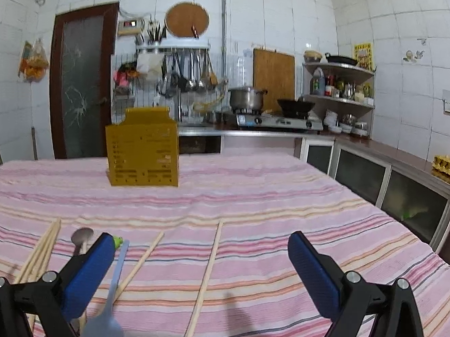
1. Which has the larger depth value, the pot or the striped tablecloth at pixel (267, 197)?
The pot.
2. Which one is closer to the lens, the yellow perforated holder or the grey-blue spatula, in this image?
The grey-blue spatula.
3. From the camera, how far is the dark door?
149.2 cm.
